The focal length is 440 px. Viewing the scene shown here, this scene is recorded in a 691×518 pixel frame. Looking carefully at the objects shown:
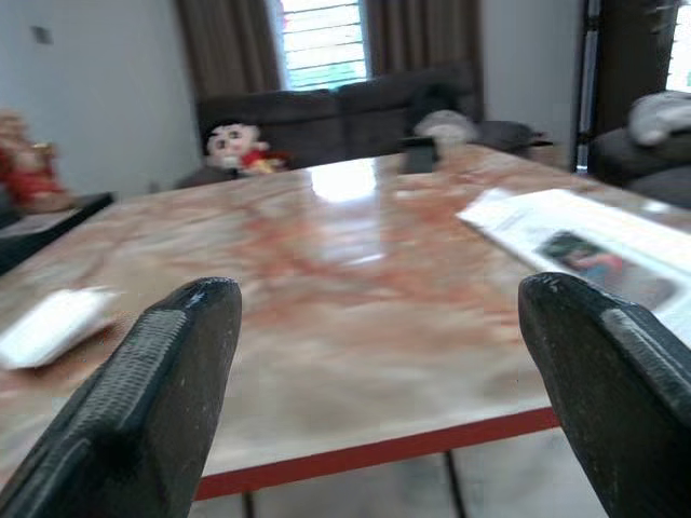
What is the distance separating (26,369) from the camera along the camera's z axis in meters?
0.367

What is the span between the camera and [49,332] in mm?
383

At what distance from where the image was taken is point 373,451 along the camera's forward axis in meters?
0.246

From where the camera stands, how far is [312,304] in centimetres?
40.2

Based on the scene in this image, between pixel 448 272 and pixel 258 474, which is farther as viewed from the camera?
pixel 448 272

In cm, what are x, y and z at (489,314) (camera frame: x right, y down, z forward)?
(11.0, 4.6, 34.7)

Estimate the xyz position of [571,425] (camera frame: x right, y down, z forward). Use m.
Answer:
(0.041, 0.032, 0.082)

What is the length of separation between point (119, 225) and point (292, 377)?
2.113 feet

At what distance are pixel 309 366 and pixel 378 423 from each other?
0.077 metres

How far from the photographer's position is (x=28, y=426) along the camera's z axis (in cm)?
29.9

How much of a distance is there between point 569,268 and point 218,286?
0.364m

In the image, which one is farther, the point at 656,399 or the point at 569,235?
the point at 569,235

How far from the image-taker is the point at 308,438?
10.03 inches

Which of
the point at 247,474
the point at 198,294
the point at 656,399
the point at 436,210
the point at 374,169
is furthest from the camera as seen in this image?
the point at 374,169

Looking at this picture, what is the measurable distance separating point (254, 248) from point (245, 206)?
25.5 cm

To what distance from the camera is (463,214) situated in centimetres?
56.5

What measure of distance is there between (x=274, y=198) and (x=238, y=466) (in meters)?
0.625

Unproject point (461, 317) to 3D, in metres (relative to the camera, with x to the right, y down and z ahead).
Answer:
(0.088, 0.049, 0.349)

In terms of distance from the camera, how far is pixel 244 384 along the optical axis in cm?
30.8

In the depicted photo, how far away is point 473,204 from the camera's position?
61.3cm

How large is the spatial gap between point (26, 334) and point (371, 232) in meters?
0.373

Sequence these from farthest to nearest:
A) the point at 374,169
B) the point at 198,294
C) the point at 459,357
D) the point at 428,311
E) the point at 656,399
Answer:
1. the point at 374,169
2. the point at 428,311
3. the point at 459,357
4. the point at 198,294
5. the point at 656,399
